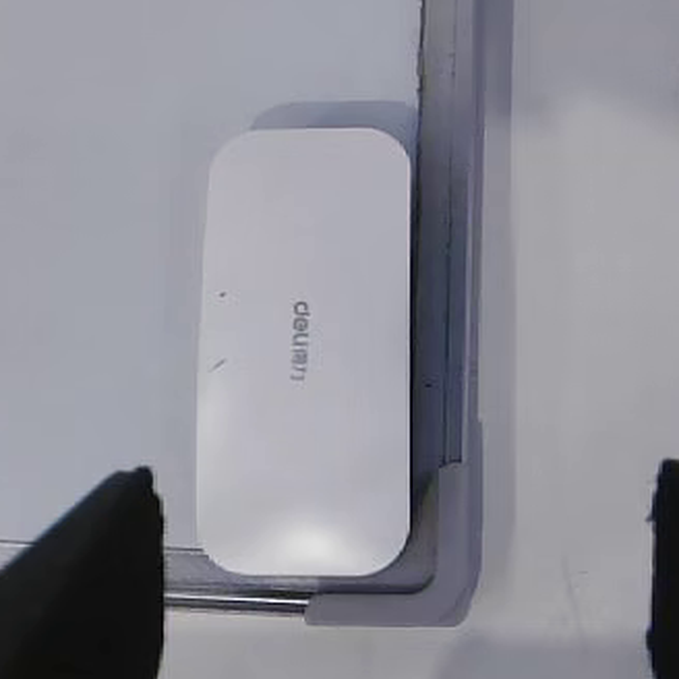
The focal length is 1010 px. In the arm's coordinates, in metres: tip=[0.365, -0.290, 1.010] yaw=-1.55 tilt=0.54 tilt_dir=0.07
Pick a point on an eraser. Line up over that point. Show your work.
Eraser: at (307, 346)
Spot straight below the gripper: (406, 475)
Error right in the image ≈ -0.028 m
Error up in the image ≈ 0.037 m
Image right, in the arm's axes = (cos(yaw), sin(yaw)) = (cos(-1.55), sin(-1.55)) = (0.021, -1.000)
Image up, in the arm's axes = (-sin(yaw), cos(yaw)) = (1.000, 0.021)
Move = error right × image right + error up × image up = -0.028 × (0.021, -1.000) + 0.037 × (1.000, 0.021) = (0.036, 0.029) m
New position = tip + move = (0.365, -0.290) + (0.036, 0.029) = (0.401, -0.261) m
Length of the move = √(0.036² + 0.029²) = 0.046 m
Lined up to begin with (within 0.02 m)? 0.046 ≥ 0.02, so no
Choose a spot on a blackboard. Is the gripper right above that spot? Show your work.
Blackboard: at (54, 168)
Spot straight below the gripper: (406, 475)
Error right in the image ≈ -0.117 m
Error up in the image ≈ 0.101 m
Image right, in the arm's axes = (cos(yaw), sin(yaw)) = (cos(-1.55), sin(-1.55)) = (0.021, -1.000)
Image up, in the arm's axes = (-sin(yaw), cos(yaw)) = (1.000, 0.021)
Move = error right × image right + error up × image up = -0.117 × (0.021, -1.000) + 0.101 × (1.000, 0.021) = (0.099, 0.119) m
New position = tip + move = (0.365, -0.290) + (0.099, 0.119) = (0.464, -0.171) m
Length of the move = √(0.099² + 0.119²) = 0.155 m
Lined up (within 0.02 m)? 0.155 ≥ 0.02, so no
